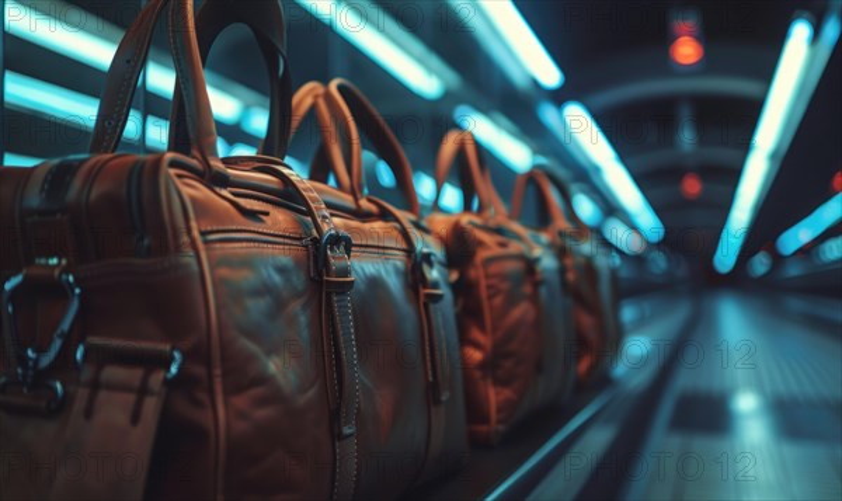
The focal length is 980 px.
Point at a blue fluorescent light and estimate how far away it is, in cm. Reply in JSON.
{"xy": [766, 142], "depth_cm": 478.7}
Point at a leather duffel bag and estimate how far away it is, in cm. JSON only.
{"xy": [402, 264], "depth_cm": 105.2}
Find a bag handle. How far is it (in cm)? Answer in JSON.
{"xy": [378, 138], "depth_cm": 123.4}
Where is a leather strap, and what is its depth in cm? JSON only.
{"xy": [430, 331], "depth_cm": 106.8}
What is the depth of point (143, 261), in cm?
76.8
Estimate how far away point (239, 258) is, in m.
0.808
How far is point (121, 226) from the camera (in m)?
0.769
